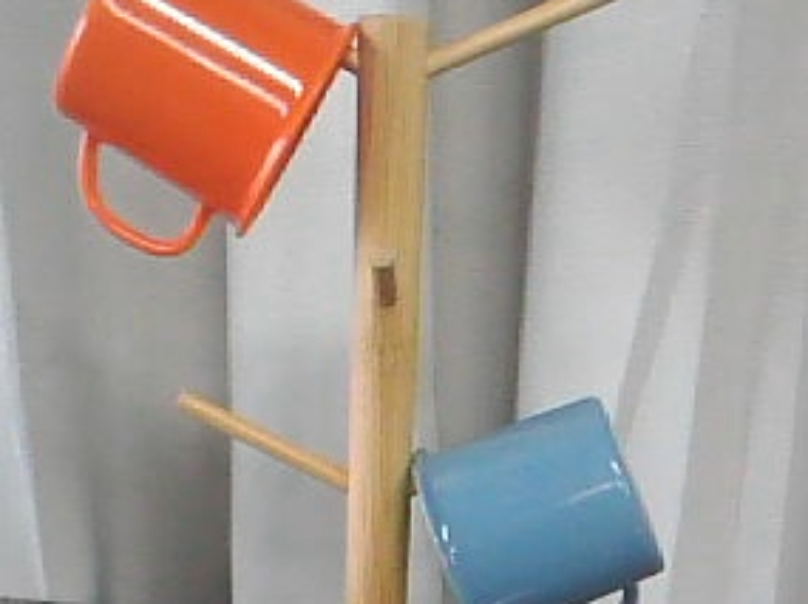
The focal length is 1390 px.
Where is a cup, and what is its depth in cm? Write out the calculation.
Pixel: (197, 69)
Opposite edges: (71, 39), (286, 160)
Size in pixels = sqrt((286 - 71)^2 + (160 - 39)^2) = 247 px
Real size: about 7.1 cm
Depth = focal length * real size / size in pixels = 1390 * 7.1 / 247 = 40.0 cm
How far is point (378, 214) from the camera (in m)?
0.43
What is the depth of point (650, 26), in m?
0.55
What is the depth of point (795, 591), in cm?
65.2
